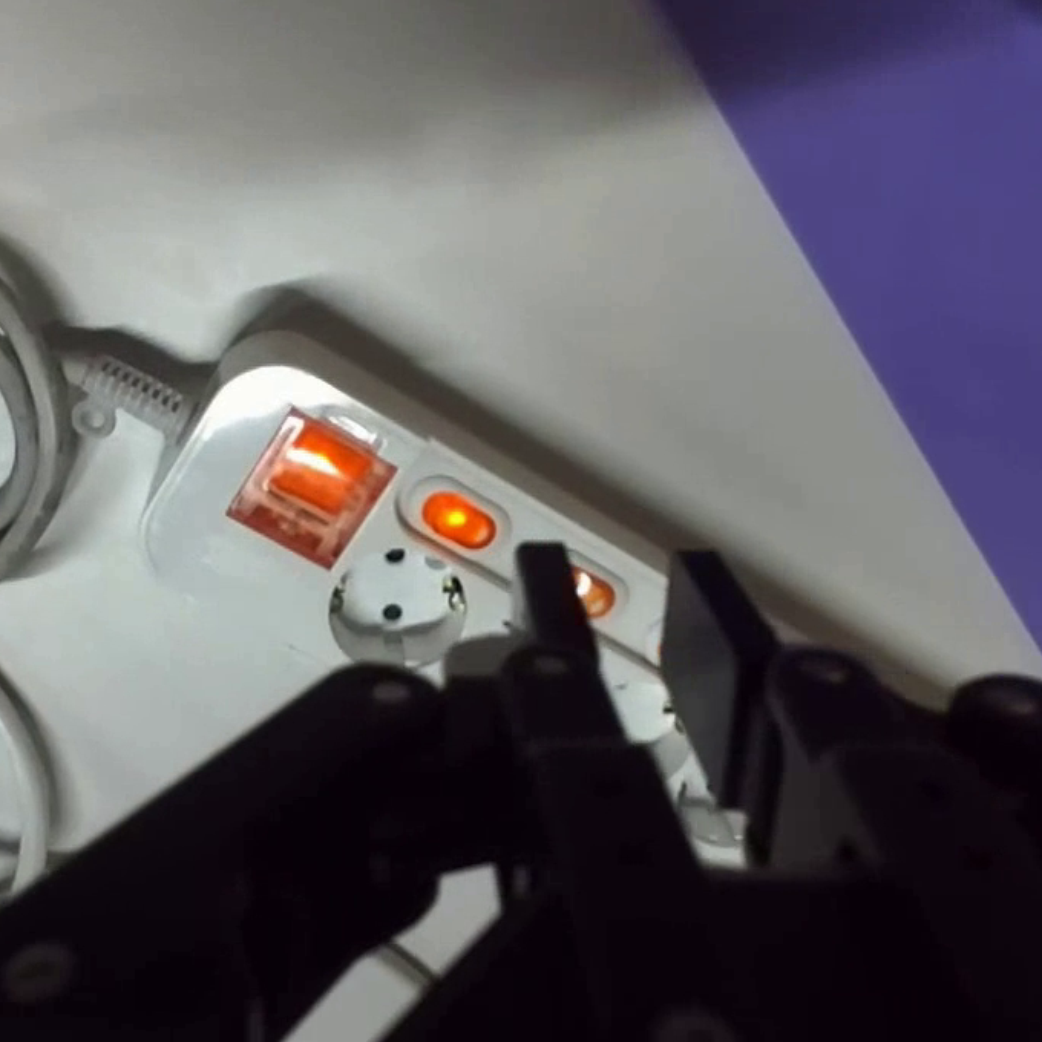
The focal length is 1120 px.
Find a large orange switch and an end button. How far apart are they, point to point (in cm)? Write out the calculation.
Large orange switch: pixel (316, 477), depth ≈ 29.3 cm
End button: pixel (460, 518), depth ≈ 30.3 cm
Difference across the image ≈ 3.9 cm
Depth difference = 30.3 - 29.3 = 1.0 cm
Total distance = sqrt(difference across the image^2 + depth difference^2) = sqrt(3.9^2 + 1.0^2) = 4.0 cm
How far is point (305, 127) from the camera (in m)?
0.300
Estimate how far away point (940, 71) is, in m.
0.312
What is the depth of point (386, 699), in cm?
11.8
